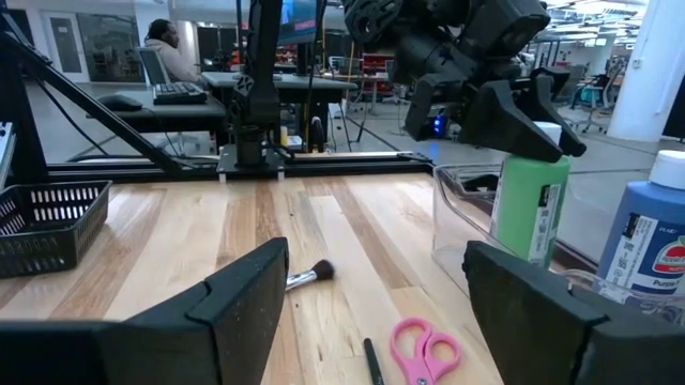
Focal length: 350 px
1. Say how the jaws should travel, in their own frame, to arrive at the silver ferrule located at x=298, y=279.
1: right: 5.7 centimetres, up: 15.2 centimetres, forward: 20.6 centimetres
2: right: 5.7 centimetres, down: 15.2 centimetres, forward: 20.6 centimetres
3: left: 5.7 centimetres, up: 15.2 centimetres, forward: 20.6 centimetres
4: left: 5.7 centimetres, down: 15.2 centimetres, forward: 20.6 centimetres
4: left: 5.7 centimetres, down: 15.2 centimetres, forward: 20.6 centimetres
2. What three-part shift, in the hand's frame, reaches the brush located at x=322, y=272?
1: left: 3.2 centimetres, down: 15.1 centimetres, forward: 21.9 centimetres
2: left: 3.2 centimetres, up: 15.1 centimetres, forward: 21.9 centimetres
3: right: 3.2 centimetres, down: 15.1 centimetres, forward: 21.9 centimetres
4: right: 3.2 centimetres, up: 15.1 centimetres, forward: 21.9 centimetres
1: left: 3.2 centimetres, down: 15.1 centimetres, forward: 21.9 centimetres
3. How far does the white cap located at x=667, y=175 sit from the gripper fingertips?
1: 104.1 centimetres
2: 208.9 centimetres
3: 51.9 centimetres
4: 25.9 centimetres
4: 25.9 centimetres
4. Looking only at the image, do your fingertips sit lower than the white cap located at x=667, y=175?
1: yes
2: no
1: yes
